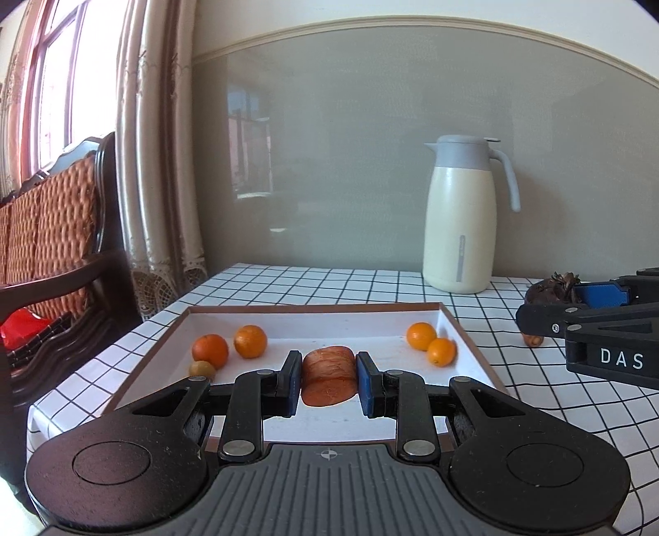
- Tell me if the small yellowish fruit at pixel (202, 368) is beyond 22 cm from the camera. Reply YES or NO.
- YES.
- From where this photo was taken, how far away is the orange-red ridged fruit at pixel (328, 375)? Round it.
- 13 cm.
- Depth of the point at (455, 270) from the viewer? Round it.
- 49 cm.
